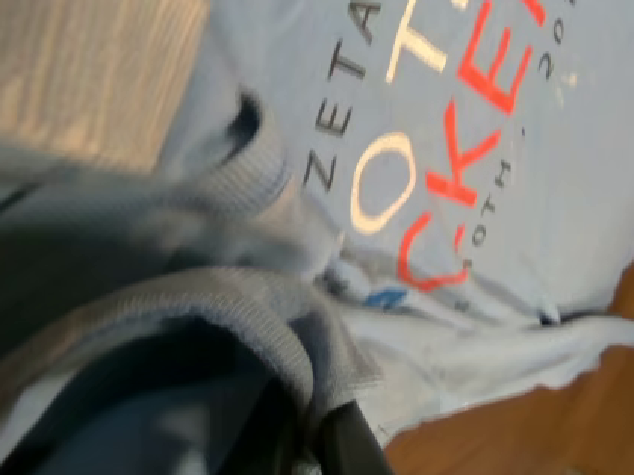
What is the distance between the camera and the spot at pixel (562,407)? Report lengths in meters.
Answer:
0.642 m
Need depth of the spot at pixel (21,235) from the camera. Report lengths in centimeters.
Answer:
10.0 cm
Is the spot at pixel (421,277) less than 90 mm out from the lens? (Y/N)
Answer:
N
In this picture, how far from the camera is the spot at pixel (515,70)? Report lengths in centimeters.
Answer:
22.3 cm
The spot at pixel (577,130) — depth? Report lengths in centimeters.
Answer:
30.8 cm
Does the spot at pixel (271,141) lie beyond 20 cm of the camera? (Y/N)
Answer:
N
